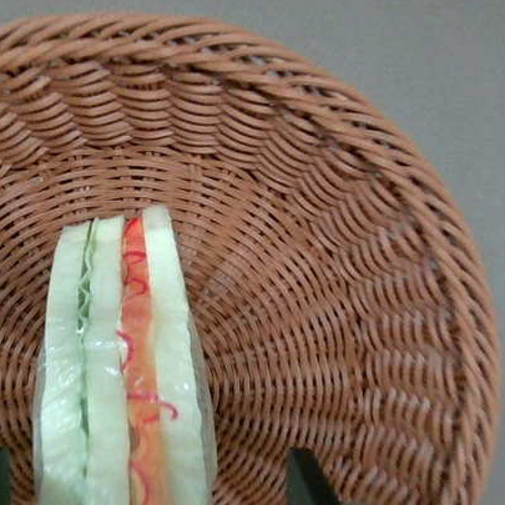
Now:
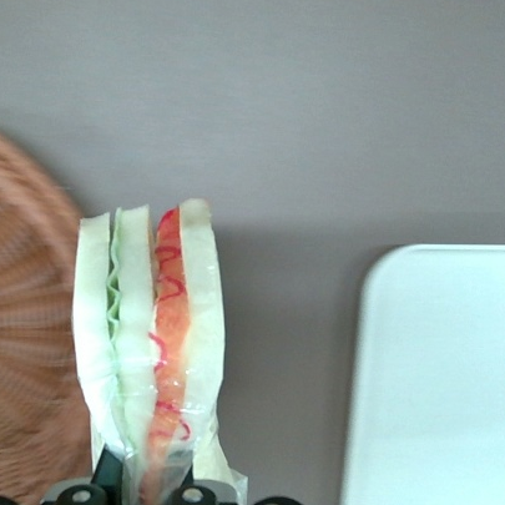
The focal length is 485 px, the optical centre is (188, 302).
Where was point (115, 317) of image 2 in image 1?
moved
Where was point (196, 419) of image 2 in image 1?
moved
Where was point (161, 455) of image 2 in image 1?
moved
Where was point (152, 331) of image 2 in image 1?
moved
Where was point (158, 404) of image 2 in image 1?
moved
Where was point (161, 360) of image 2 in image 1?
moved
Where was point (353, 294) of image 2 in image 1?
out of view
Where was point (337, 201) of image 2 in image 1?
out of view
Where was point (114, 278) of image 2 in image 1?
moved
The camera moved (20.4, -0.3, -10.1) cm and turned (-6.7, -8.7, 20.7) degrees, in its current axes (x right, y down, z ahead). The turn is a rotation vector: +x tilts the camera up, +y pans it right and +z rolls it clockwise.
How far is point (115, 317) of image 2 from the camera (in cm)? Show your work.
Same point in image 1: it moved, so can't triangulate
Depth by eye ≈ 13.6 cm
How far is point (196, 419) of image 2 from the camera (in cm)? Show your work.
Same point in image 1: it moved, so can't triangulate
Depth by eye ≈ 13.2 cm
